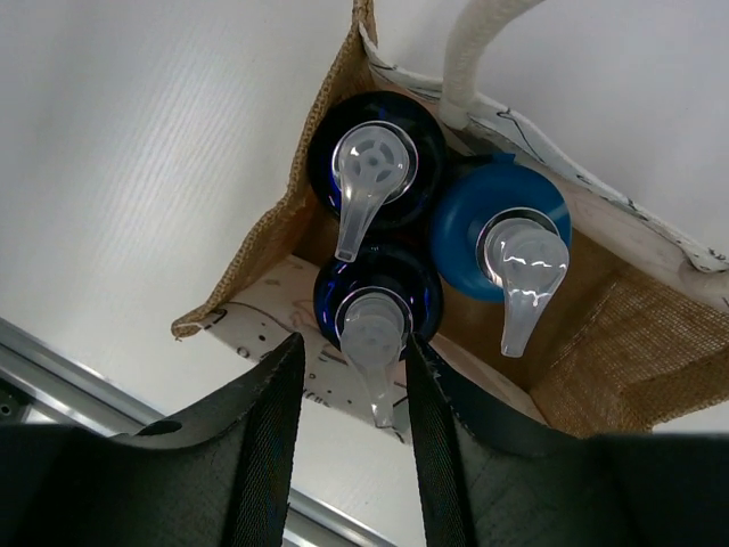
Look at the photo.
- Current distance from fingertips to the bag at [627, 353] (millimeters)? Use a full sentence.
- Distance from the claw tips to the bag at [627, 353] is estimated at 150 millimetres.
